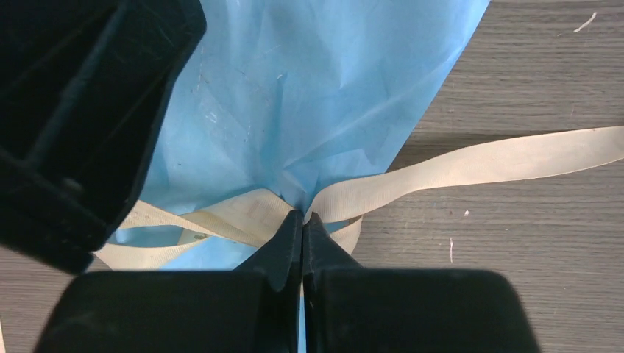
Q: How far off is the spot at pixel (604, 174) from the spot at pixel (544, 54) in inches? Digits only.
A: 3.1
Q: How far does the spot at pixel (573, 67) lie from the point of view of this shot in inches? Digits only.
A: 6.4
Q: Would you say the spot at pixel (330, 259) or the spot at pixel (219, 102) is farther from the camera?
A: spot at pixel (219, 102)
Q: The spot at pixel (604, 174) — depth in inches? Digits only.
A: 6.9
Q: Estimate the distance from the camera to the spot at pixel (600, 111). Use inches. Digits only.
A: 6.6
